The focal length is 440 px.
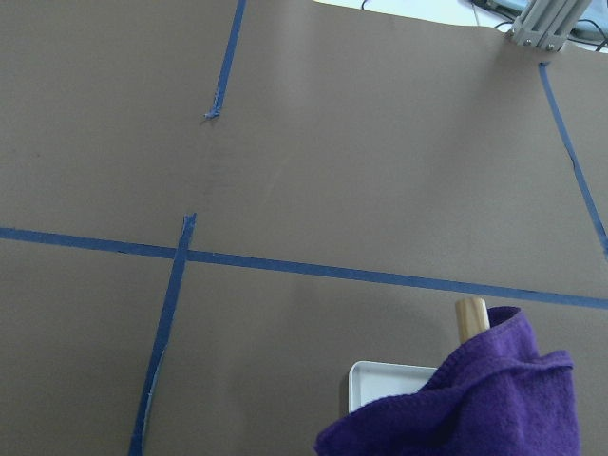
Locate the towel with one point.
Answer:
(475, 408)

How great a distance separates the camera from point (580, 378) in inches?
14.08

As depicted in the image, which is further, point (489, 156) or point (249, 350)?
point (489, 156)

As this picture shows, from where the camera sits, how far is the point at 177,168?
41.1 centimetres

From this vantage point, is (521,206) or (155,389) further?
(521,206)

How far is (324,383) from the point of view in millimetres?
327

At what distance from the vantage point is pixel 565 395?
230mm

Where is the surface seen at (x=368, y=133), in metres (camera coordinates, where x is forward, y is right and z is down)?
(0.471, 0.068, -0.104)

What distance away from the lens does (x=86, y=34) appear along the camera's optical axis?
0.491 m

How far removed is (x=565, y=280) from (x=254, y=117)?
0.340 metres

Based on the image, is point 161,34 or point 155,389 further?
point 161,34

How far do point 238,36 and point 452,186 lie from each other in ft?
1.000

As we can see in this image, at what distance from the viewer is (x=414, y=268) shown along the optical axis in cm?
39.1

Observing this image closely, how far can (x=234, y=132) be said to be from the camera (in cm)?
44.5

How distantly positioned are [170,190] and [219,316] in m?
0.129

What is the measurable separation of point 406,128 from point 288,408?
31.6 cm

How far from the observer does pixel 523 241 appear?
0.423m

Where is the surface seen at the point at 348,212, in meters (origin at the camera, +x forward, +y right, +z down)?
(0.412, 0.041, -0.017)
